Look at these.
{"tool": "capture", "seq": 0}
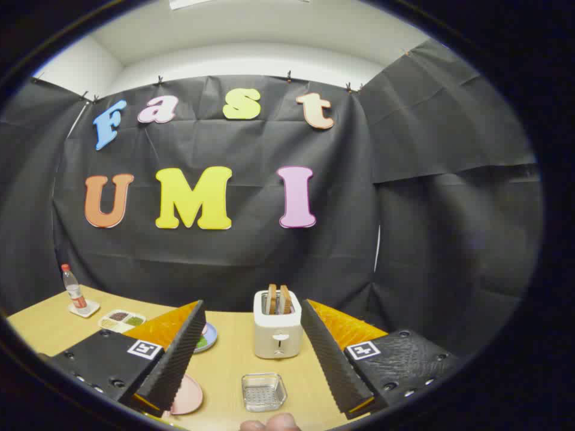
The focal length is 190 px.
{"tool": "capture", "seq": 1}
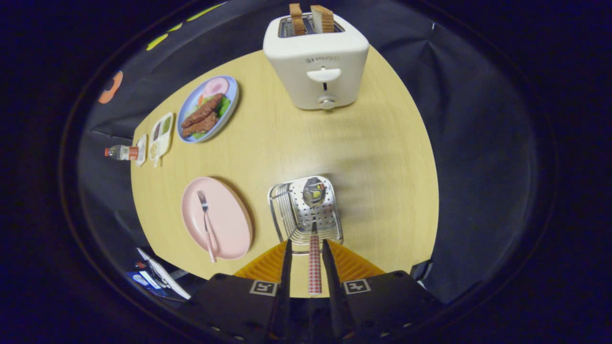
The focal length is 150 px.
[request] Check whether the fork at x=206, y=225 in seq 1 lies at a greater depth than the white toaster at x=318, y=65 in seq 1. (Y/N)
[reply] Y
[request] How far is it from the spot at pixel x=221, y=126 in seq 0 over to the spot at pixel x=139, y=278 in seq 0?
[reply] The real-world distance between the spot at pixel x=221, y=126 in seq 0 and the spot at pixel x=139, y=278 in seq 0 is approximately 38 inches.
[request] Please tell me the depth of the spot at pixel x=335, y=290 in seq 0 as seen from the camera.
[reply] Judging by eye, the spot at pixel x=335, y=290 in seq 0 is 34 inches from the camera.
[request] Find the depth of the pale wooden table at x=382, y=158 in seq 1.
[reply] Measured from the camera, the pale wooden table at x=382, y=158 in seq 1 is 10 inches away.
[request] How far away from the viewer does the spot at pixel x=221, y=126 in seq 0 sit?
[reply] The camera sees the spot at pixel x=221, y=126 in seq 0 at a depth of 33 inches.
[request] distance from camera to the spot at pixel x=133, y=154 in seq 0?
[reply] The spot at pixel x=133, y=154 in seq 0 is at a depth of 27 inches.
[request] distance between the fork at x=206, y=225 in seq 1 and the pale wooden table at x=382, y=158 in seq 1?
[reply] In the real scene, the fork at x=206, y=225 in seq 1 and the pale wooden table at x=382, y=158 in seq 1 are separated by 16 inches, point to point.
